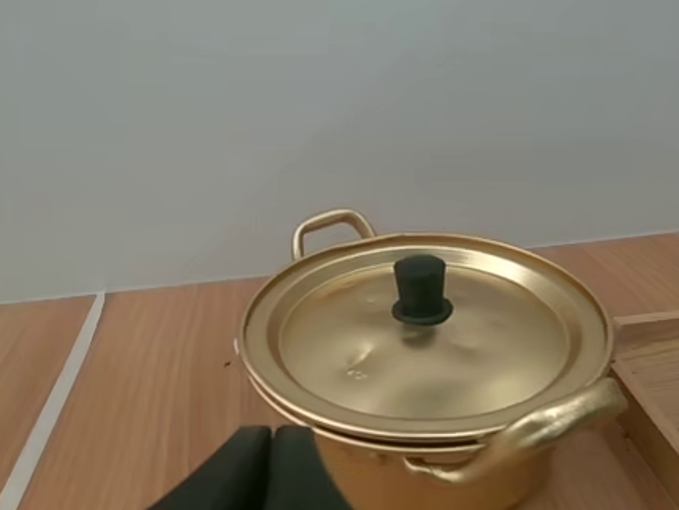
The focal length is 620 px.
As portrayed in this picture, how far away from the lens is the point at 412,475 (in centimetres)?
23.4

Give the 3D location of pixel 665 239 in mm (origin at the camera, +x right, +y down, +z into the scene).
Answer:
(266, -12, 505)

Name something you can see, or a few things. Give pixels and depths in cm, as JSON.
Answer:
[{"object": "pot", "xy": [432, 466], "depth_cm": 22.5}]

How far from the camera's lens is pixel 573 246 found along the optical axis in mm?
506

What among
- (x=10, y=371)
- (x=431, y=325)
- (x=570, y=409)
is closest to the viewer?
(x=570, y=409)

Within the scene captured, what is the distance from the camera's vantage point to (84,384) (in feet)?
1.27

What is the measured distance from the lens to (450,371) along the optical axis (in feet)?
0.83

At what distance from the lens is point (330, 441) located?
23.7 cm

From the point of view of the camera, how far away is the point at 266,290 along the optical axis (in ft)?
1.05

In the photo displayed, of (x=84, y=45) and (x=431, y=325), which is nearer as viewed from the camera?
(x=431, y=325)

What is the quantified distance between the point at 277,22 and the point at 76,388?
0.27 metres

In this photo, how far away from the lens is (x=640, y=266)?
46.7 cm

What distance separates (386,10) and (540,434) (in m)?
0.31

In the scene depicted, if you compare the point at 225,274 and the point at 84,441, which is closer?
the point at 84,441

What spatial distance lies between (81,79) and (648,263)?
16.93 inches

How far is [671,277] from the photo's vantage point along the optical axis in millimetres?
449

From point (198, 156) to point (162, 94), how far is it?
4.9cm

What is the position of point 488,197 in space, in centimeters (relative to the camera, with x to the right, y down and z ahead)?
(11.6, -4.5, 48.7)
